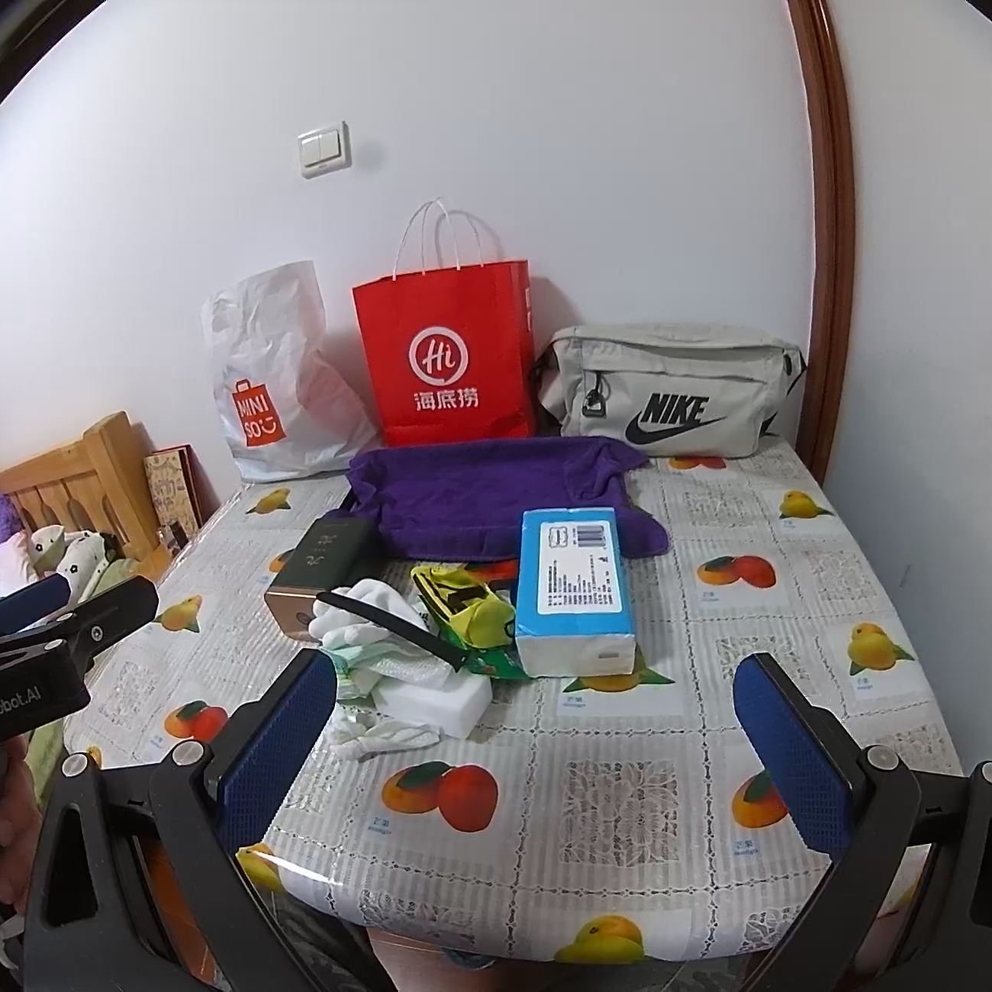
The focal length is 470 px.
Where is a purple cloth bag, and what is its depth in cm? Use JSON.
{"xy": [439, 500], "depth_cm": 59.1}
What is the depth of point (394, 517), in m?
0.55
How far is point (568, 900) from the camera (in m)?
0.22
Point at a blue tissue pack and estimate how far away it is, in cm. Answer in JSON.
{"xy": [574, 611], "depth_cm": 35.1}
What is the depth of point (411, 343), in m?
0.60
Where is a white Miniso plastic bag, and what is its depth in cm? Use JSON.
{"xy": [290, 418], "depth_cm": 59.1}
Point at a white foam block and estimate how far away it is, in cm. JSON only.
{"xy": [451, 707], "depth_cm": 30.7}
